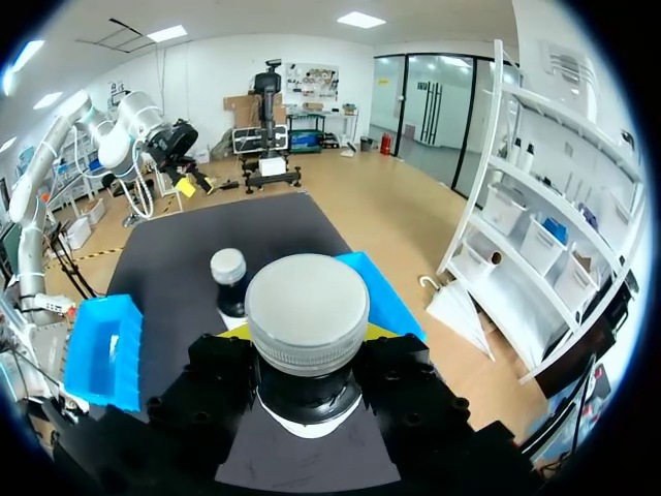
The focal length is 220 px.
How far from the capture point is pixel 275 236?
599 millimetres

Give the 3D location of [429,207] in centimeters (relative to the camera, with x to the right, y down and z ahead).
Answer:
(137.7, -43.1, 245.0)

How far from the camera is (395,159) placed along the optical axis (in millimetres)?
3925

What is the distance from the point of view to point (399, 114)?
3.698 m

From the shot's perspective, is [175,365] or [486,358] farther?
[486,358]

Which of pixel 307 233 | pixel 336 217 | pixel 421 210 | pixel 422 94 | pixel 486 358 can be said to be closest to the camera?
pixel 307 233

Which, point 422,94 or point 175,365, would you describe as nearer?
point 175,365

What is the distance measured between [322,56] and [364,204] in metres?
3.598

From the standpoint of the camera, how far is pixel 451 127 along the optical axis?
8.739ft

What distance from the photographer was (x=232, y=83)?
3.080 m

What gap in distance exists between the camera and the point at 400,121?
372.4 cm

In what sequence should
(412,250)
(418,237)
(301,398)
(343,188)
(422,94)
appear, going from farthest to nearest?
1. (422,94)
2. (343,188)
3. (418,237)
4. (412,250)
5. (301,398)

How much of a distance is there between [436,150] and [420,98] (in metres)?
1.062

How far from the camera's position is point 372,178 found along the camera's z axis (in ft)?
9.921

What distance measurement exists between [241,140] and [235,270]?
12.118ft

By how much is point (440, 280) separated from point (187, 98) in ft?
15.462

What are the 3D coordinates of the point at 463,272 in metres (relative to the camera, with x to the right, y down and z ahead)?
(1.025, 0.216, 1.293)

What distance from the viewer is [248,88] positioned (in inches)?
128.62

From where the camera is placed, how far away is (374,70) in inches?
151.05

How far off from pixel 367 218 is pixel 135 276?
2.025 metres

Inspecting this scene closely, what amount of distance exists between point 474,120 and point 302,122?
10.404 ft

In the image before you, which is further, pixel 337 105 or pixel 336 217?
pixel 337 105

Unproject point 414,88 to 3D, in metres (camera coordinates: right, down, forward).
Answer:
(1.818, -2.899, 3.074)
